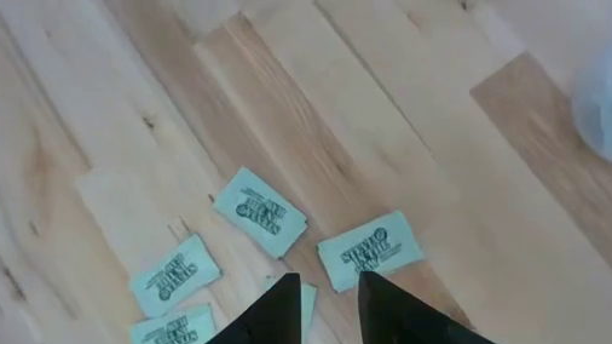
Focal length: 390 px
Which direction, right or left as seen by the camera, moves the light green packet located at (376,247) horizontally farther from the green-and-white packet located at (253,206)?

Right.

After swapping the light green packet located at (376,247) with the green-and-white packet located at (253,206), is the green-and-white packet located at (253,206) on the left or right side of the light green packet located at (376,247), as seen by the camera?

Right.

